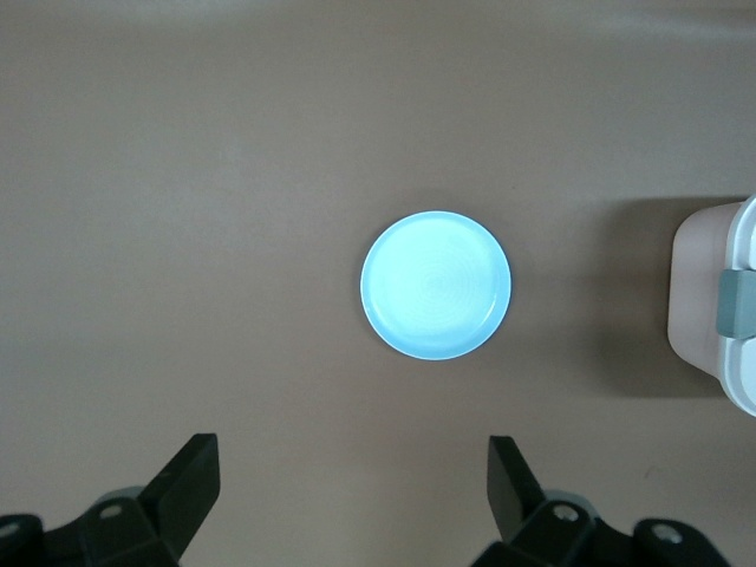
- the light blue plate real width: 186 mm
